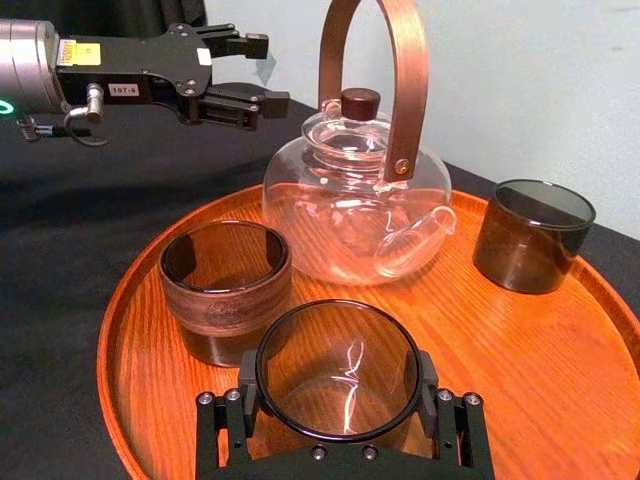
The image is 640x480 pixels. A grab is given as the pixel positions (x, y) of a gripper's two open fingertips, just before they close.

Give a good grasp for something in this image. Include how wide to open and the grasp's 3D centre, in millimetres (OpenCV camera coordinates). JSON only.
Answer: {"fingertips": [[469, 218], [596, 254]], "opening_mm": 88, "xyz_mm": [152, -8, 288]}

